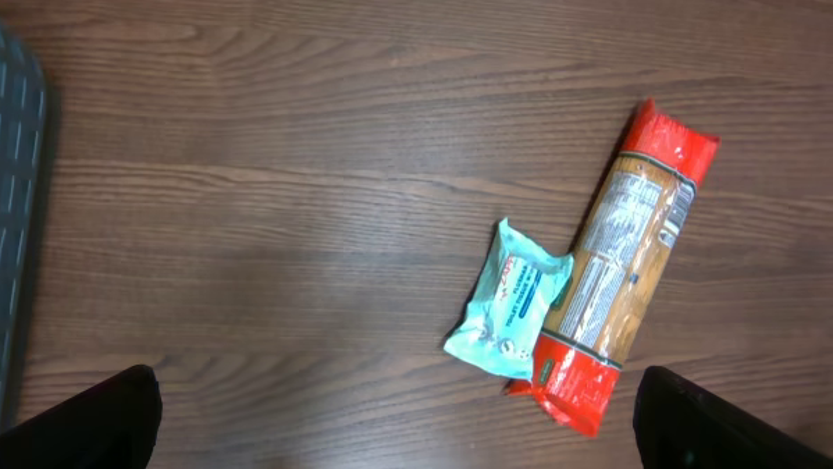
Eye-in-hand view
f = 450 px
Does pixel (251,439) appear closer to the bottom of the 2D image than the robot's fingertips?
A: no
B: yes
B: yes
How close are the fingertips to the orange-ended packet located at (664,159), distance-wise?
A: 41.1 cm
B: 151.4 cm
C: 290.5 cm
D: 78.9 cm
A: 41.1 cm
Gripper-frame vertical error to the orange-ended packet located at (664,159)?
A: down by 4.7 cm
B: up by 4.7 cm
A: down by 4.7 cm
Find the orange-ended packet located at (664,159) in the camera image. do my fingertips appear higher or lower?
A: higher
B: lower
B: lower
